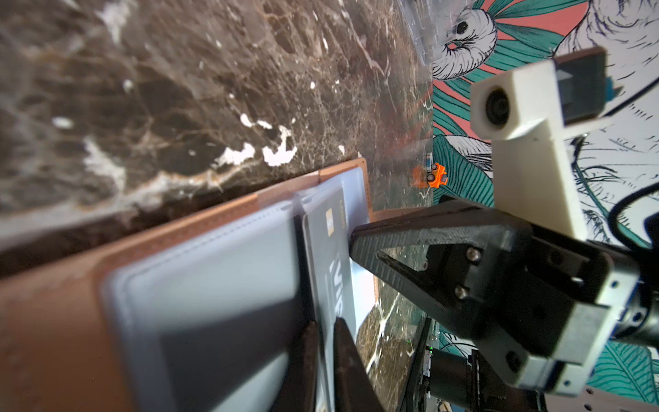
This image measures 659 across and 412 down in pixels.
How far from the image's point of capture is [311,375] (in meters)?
0.07

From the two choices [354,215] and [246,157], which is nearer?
[246,157]

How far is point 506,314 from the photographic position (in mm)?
121

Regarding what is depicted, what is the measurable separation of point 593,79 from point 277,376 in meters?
0.17

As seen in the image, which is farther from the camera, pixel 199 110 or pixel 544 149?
pixel 544 149

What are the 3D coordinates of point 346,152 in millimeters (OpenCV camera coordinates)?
(14, -28, 149)

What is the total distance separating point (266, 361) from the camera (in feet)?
0.25

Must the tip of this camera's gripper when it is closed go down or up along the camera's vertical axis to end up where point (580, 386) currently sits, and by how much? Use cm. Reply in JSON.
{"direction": "down", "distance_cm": 2.6}

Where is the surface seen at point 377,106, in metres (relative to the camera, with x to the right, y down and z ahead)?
(0.047, -0.077, 0.203)

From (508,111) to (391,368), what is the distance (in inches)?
9.68

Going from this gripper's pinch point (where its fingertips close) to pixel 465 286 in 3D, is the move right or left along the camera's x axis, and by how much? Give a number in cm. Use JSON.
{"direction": "right", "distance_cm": 7.6}

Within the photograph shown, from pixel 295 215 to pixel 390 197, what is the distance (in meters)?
0.17

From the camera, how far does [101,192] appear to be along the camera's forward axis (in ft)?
0.16

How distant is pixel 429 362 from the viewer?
361mm

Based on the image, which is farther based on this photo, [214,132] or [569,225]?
[569,225]

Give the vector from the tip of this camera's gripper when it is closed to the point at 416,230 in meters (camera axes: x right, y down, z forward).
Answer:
(0.050, -0.035, 0.029)

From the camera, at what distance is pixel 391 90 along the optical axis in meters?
0.24

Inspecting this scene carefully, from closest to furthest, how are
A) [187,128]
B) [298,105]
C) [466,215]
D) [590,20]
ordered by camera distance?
[187,128]
[298,105]
[466,215]
[590,20]

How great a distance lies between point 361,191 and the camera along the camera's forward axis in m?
0.15

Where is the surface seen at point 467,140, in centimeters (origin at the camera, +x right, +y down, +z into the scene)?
(37.2, -14.4, 59.6)

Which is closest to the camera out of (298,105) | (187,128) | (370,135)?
(187,128)

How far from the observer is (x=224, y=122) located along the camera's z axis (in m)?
0.07

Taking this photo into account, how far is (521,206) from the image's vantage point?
129 mm

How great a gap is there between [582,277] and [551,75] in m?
0.08

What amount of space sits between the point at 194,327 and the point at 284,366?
0.04 meters

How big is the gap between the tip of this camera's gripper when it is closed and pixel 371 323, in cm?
11.3

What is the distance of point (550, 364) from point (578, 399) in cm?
29.0
